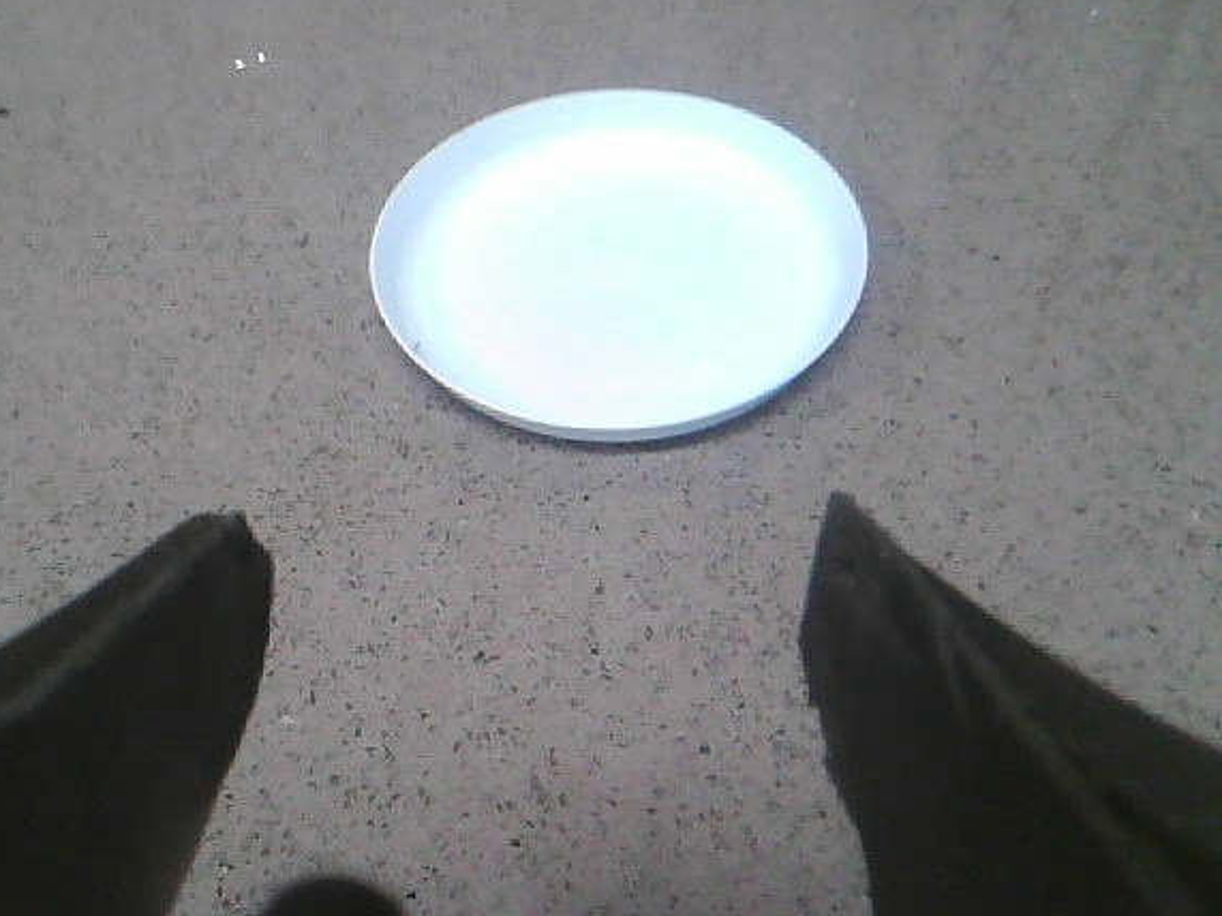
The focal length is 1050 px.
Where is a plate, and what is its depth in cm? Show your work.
Pixel: (615, 264)
Endpoints: (371, 265), (865, 265)
Apparent size = 865 - 371 = 494 px
Actual size ~ 18.2 cm
Distance = focal length * actual size / apparent size = 1050 * 18.2 / 494 = 38.7 cm
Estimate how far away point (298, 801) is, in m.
0.284
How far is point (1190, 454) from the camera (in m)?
0.335
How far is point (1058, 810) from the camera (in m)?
0.070
